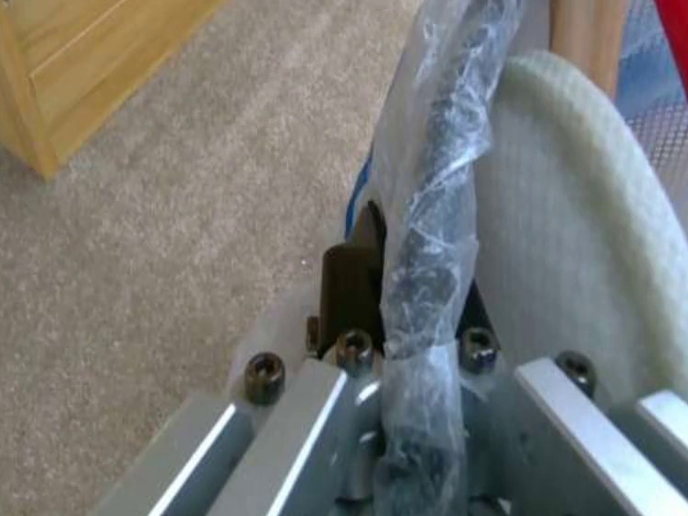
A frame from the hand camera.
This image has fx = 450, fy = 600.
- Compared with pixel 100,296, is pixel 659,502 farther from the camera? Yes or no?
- no
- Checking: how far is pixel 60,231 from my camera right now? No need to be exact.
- about 41 centimetres
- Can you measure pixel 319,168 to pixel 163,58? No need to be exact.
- about 21 centimetres
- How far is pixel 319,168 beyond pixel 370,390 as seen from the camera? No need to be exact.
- about 41 centimetres
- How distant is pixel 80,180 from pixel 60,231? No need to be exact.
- about 5 centimetres
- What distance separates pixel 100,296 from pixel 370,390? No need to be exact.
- about 37 centimetres
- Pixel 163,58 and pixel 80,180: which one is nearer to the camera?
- pixel 80,180
